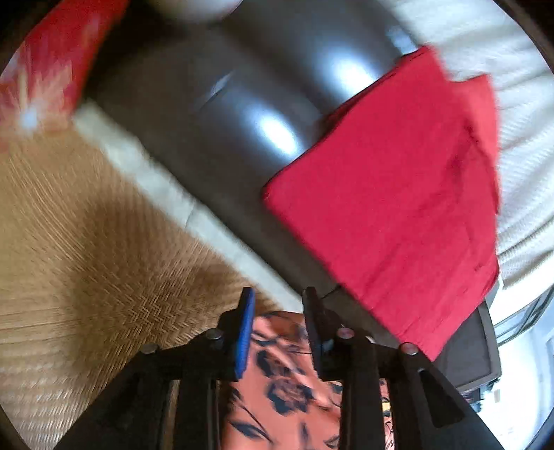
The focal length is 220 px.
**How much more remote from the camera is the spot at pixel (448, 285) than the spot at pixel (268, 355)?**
About 129mm.

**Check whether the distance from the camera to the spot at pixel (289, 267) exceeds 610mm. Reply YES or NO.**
NO.

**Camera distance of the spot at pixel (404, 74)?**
About 195mm.

